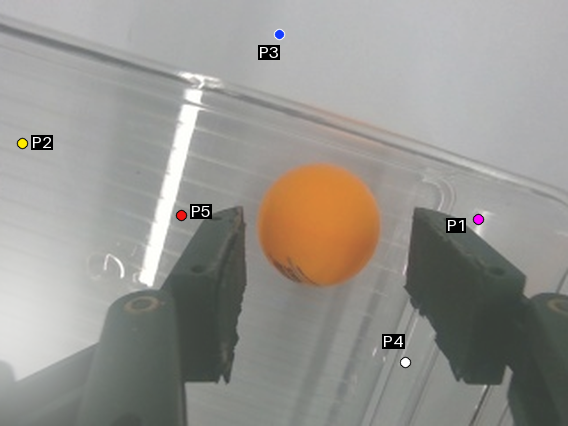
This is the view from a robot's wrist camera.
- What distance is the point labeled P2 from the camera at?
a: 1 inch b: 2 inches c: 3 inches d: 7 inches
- d
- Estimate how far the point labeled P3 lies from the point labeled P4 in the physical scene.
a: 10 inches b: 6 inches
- b
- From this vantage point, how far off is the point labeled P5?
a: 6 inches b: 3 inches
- a
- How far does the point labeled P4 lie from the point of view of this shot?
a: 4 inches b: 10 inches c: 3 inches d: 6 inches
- d
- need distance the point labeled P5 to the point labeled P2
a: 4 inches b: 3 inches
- b
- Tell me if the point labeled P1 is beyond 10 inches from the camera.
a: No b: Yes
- a
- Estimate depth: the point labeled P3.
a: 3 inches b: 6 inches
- b
